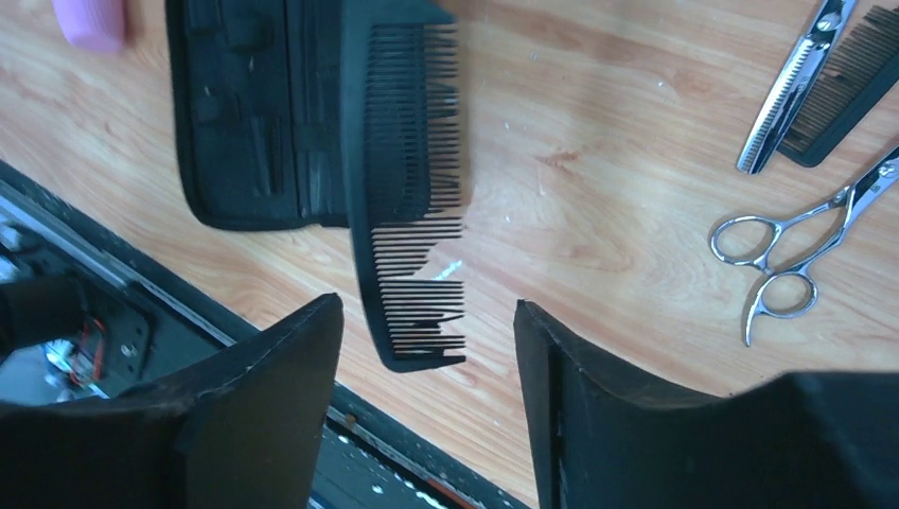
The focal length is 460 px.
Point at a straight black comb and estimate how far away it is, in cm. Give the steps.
Position in the image: (860, 74)
Opposite edges: (825, 67), (871, 108)
Size in the image = sqrt((871 - 825)**2 + (108 - 67)**2) = 62 px
Actual size ~ 2.6 cm
Distance = focal length * actual size / size in the image = 460 * 2.6 / 62 = 19.3 cm
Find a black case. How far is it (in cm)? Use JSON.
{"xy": [253, 50], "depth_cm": 31.4}
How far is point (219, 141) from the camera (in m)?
0.333
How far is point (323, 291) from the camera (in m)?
0.328
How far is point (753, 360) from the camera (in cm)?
23.0
